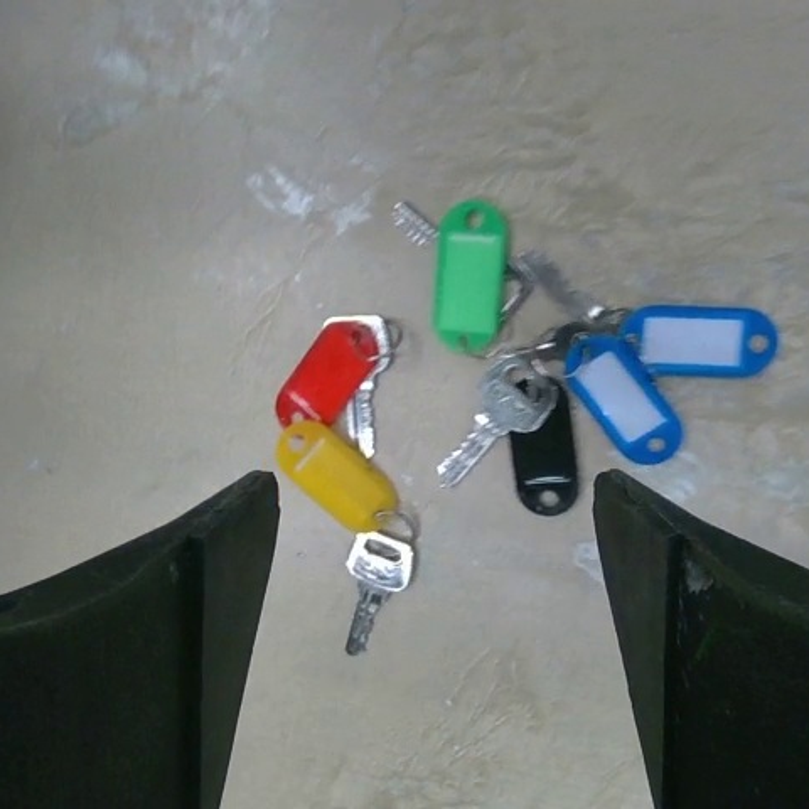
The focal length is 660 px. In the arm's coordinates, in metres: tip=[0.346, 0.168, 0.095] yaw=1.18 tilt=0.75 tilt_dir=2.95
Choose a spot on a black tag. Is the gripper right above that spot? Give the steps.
Black tag: at (545, 460)
Going straight down, the gripper lands at: (479, 422)
Error right in the picture ≈ 0.022 m
Error up in the picture ≈ -0.012 m
Picture right, in the arm's axes = (cos(yaw), sin(yaw)) = (cos(1.18), sin(1.18)) = (0.381, 0.925)
Picture up, in the arm's axes = (-sin(yaw), cos(yaw)) = (-0.925, 0.381)
Move = error right × picture right + error up × picture up = 0.022 × (0.381, 0.925) + (-0.012) × (-0.925, 0.381) = (0.019, 0.016) m
New position = tip + move = (0.346, 0.168) + (0.019, 0.016) = (0.365, 0.184) m
Length of the move = √(0.019² + 0.016²) = 0.025 m
Lined up (within 0.02 m)? 0.025 ≥ 0.02, so no
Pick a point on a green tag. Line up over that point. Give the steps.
Green tag: at (472, 278)
Going straight down, the gripper lands at: (479, 422)
Error right in the picture ≈ -0.002 m
Error up in the picture ≈ 0.049 m
Picture right, in the arm's axes = (cos(yaw), sin(yaw)) = (cos(1.18), sin(1.18)) = (0.381, 0.925)
Picture up, in the arm's axes = (-sin(yaw), cos(yaw)) = (-0.925, 0.381)
Move = error right × picture right + error up × picture up = -0.002 × (0.381, 0.925) + 0.049 × (-0.925, 0.381) = (-0.046, 0.017) m
New position = tip + move = (0.346, 0.168) + (-0.046, 0.017) = (0.300, 0.185) m
Length of the move = √((-0.046)² + 0.017²) = 0.049 m
Already lined up (within 0.02 m)? 0.049 ≥ 0.02, so no
